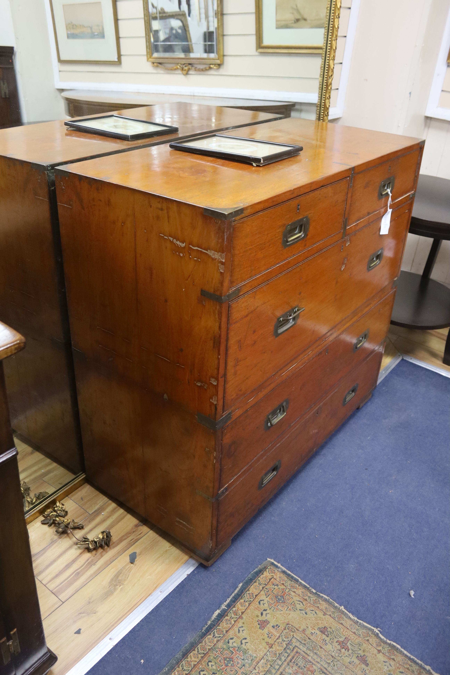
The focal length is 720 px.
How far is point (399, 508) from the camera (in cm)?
261.5
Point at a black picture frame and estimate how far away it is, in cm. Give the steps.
Location: (239, 158)
Edge pixels: (169, 146), (298, 154)
Apparent span = sqrt((298 - 169)^2 + (154 - 146)^2) = 129 px
Real span: about 39.2 cm
Depth = focal length * real span / apparent span = 720 * 39.2 / 129 = 218.8 cm
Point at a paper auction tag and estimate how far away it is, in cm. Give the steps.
Location: (386, 217)
Edge pixels: (383, 233), (390, 190)
Apparent span = sqrt((390 - 383)^2 + (233 - 190)^2) = 44 px
Real span: about 15.5 cm
Depth = focal length * real span / apparent span = 720 * 15.5 / 44 = 253.6 cm
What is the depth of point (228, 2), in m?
2.466
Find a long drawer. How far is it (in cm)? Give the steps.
Location: (307, 304)
Edge pixels: (226, 370), (408, 221)
Apparent span = sqrt((408 - 226)^2 + (370 - 221)^2) = 235 px
Real span: about 73.5 cm
Depth = focal length * real span / apparent span = 720 * 73.5 / 235 = 225.2 cm
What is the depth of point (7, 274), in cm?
238.9
